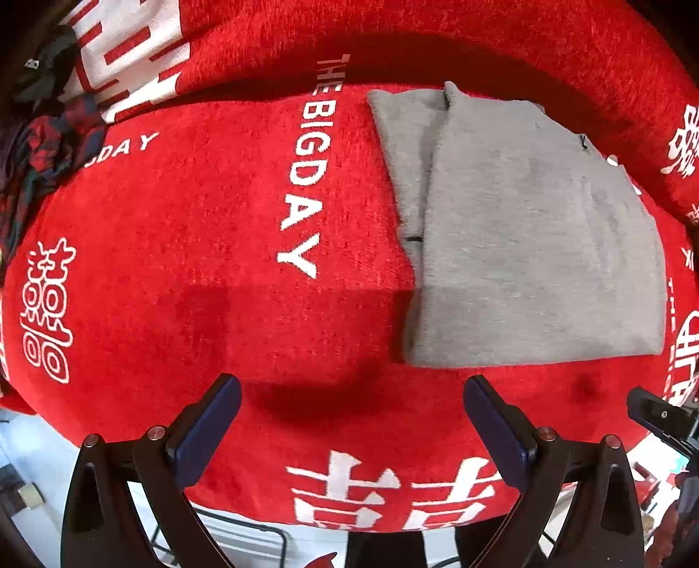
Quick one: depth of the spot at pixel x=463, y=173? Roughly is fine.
188 millimeters
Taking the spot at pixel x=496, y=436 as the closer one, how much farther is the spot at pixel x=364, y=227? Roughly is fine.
129 millimeters
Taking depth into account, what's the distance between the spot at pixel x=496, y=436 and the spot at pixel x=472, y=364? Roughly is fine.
99 millimeters
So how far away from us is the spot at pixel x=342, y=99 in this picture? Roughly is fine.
234 millimeters
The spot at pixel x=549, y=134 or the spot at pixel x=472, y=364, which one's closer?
the spot at pixel x=472, y=364
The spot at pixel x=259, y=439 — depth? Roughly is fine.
195 millimeters
